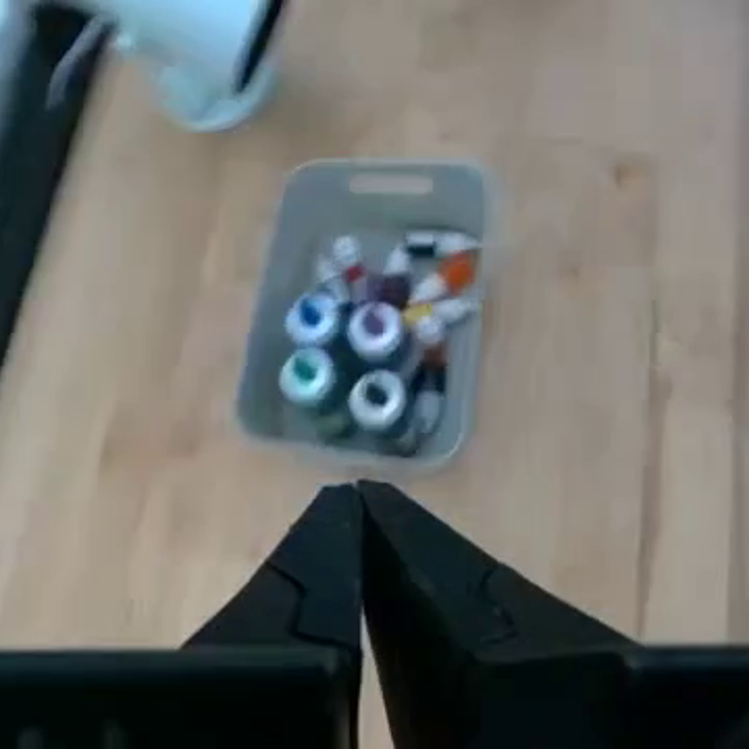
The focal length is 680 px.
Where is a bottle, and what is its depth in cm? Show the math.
Position in the image: (313, 388)
Edge pixels: (299, 408), (343, 379)
Apparent span = √((343 - 299)² + (408 - 379)²) = 53 px
Real span ≈ 3.1 cm
Depth = focal length × real span / apparent span = 680 × 3.1 / 53 = 39.8 cm
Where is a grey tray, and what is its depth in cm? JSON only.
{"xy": [373, 198], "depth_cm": 46.7}
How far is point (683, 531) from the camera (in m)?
0.405
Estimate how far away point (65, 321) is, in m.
0.565
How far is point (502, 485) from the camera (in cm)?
44.0
